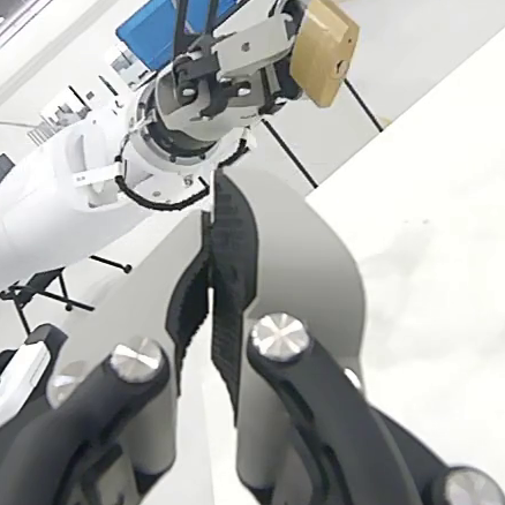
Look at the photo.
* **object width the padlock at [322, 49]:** 3.1 centimeters
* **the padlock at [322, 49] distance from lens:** 27.6 centimeters
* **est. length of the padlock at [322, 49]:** 4.6 centimeters
